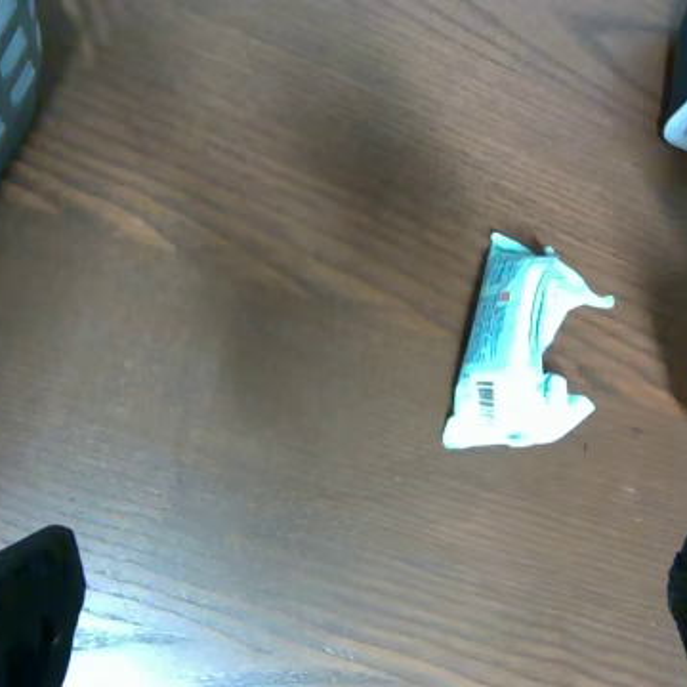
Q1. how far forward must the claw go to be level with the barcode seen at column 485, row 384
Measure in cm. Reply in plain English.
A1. The approach depth from the fingertips to the barcode seen at column 485, row 384 is about 22.3 cm.

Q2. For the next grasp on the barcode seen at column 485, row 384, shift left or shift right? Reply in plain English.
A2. With respect to the fingers, the barcode seen at column 485, row 384 is located on the right.

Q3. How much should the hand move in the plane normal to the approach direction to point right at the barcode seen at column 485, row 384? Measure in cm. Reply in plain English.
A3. The sideways and vertical offset from the gripper's axis to the barcode seen at column 485, row 384 is 6.1 cm to the right and 9.5 cm down.

